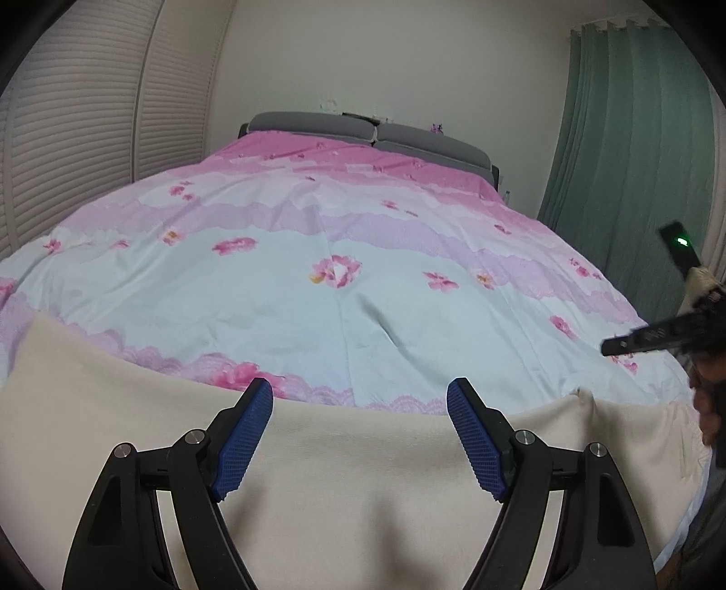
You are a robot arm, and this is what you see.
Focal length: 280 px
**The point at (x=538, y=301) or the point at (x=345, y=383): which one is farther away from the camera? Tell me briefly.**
Probably the point at (x=538, y=301).

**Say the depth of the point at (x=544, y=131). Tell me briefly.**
167.3 cm.

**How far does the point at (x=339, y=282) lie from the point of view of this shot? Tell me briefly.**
Looks like 34.7 cm.

